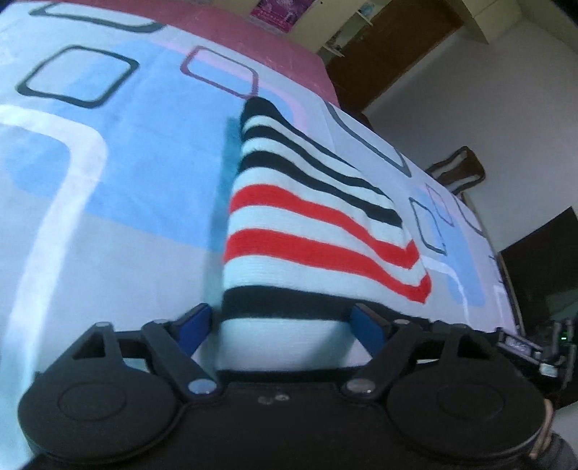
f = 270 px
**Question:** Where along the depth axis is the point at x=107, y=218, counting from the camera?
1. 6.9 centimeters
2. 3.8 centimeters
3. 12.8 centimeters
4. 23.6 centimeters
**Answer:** 3

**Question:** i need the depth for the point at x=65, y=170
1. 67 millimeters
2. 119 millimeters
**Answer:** 2

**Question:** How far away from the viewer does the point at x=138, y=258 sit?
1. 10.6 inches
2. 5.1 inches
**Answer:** 2

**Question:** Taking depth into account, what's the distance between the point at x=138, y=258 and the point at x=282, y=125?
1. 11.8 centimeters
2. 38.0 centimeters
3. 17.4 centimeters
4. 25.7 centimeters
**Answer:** 3

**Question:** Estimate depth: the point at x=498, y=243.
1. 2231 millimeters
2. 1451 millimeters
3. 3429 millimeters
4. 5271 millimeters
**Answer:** 2

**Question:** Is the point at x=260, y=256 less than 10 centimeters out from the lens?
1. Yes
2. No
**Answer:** 2

